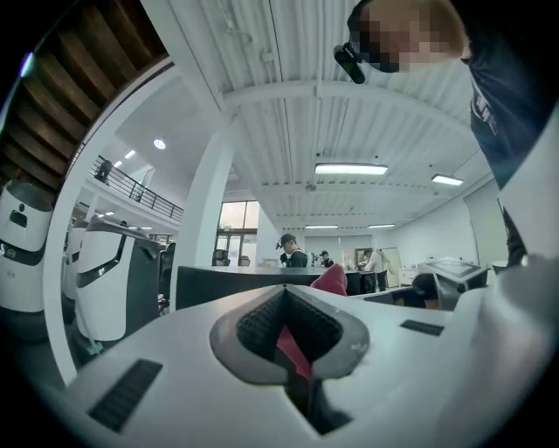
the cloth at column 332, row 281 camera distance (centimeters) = 14
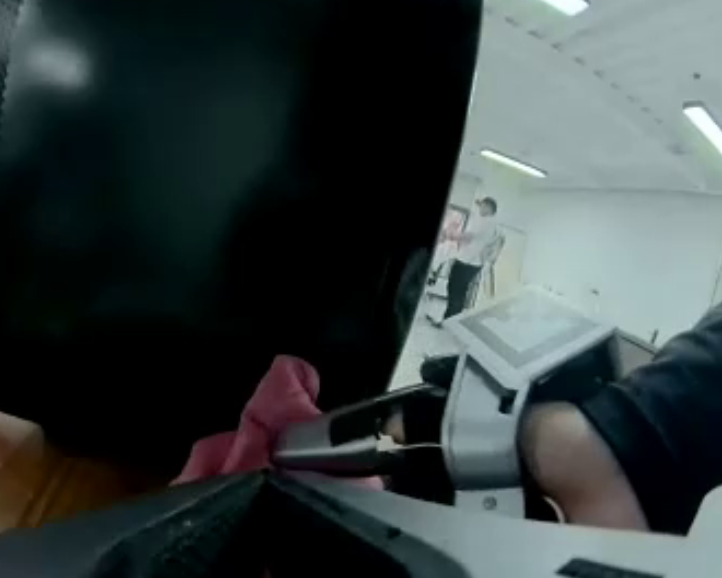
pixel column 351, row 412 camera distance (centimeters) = 16
